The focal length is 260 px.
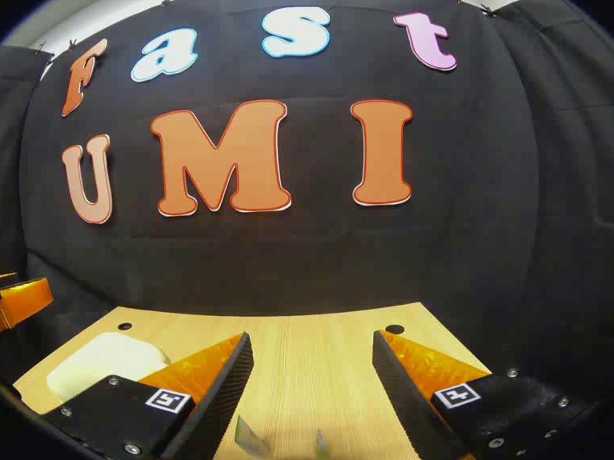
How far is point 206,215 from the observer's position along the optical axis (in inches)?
25.35

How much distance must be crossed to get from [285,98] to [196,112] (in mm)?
229

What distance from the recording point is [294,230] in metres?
0.67

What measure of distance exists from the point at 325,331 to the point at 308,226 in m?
0.33

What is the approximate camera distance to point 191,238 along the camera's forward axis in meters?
0.67

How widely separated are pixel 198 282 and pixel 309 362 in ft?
1.37

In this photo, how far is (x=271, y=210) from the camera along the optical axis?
0.65m

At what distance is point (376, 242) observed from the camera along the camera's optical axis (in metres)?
0.69

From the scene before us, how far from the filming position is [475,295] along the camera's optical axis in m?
0.69

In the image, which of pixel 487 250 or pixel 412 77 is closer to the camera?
pixel 412 77

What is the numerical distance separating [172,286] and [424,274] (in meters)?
0.79

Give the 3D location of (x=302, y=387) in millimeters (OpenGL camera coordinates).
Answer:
(-9, -369, -441)

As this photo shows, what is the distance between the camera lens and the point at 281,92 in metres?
0.54

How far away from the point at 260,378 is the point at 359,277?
418 mm

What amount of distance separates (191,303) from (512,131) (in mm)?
1185

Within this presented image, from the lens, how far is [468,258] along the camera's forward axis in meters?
0.69

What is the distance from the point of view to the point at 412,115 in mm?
571

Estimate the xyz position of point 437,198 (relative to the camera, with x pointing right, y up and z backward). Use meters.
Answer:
(0.364, 0.099, -0.651)

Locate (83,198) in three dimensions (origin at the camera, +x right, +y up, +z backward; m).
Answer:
(-0.729, 0.109, -0.600)

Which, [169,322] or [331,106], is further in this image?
[169,322]

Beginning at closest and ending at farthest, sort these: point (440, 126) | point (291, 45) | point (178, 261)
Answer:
point (291, 45)
point (440, 126)
point (178, 261)

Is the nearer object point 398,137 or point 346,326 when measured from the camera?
point 398,137

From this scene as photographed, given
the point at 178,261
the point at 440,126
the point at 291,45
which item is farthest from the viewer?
the point at 178,261
